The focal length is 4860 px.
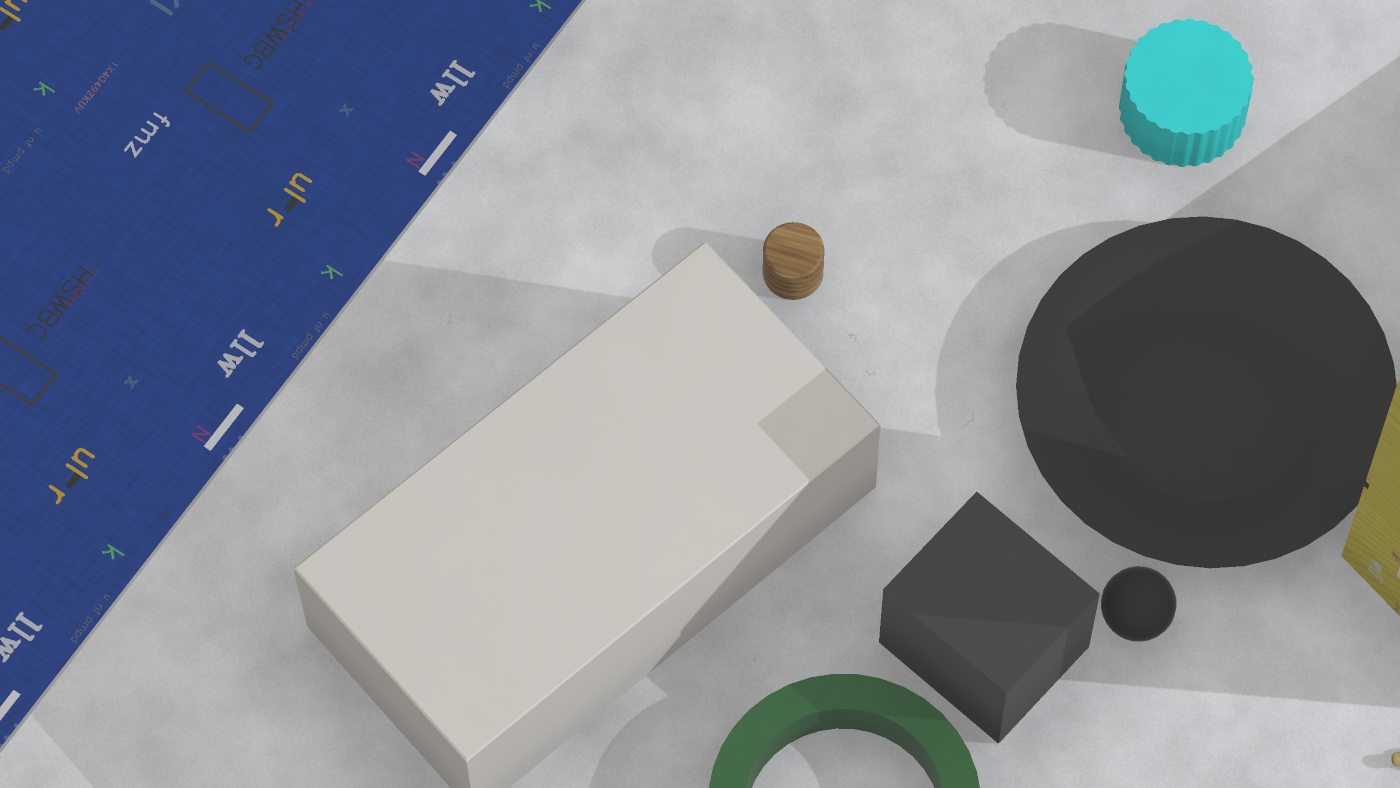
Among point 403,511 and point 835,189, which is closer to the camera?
point 403,511

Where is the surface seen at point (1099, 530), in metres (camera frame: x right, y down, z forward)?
(0.157, 0.053, 1.905)

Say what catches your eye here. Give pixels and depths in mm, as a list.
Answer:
- ball (1138,603): 1881 mm
- cylinder (793,261): 1943 mm

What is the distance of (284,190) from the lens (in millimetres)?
2826

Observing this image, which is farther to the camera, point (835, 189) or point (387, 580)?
point (835, 189)

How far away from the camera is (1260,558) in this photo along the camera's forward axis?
6.233 ft

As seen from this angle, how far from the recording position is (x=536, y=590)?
184.3 cm

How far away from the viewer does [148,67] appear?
2.86 m

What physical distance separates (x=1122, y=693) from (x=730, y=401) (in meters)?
0.19

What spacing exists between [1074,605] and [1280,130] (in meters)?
0.26

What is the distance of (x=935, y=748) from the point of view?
1.86m

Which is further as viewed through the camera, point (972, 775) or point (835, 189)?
point (835, 189)

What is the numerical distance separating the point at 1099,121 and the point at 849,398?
196 mm

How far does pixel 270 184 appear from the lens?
2828 millimetres

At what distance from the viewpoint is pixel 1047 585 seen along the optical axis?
1.85 metres

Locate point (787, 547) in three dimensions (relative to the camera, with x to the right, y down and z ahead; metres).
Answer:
(0.034, 0.060, 1.906)

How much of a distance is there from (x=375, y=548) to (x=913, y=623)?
0.679 ft

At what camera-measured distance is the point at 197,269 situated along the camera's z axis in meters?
2.81
